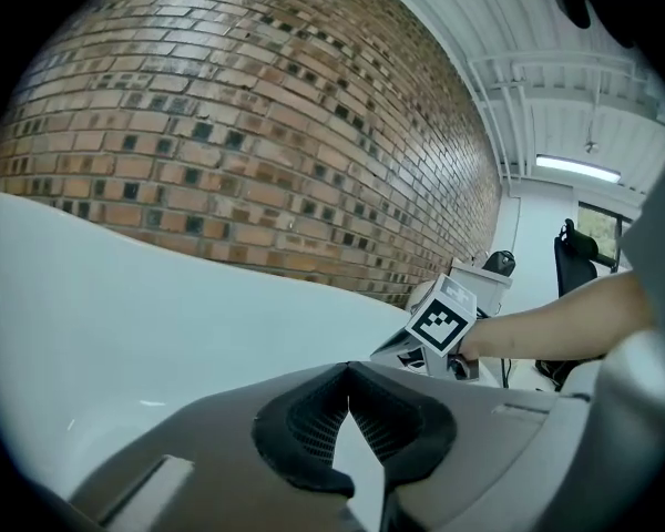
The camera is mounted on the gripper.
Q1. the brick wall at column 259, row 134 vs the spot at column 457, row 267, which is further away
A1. The spot at column 457, row 267

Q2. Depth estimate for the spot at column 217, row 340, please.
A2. Around 366 mm

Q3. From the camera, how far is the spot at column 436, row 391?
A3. Around 57 mm

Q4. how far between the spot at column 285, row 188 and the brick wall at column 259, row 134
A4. Around 167 mm

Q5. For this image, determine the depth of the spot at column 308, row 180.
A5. Around 479 mm

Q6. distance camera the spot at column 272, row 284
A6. Around 453 mm

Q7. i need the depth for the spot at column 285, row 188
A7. Around 454 mm

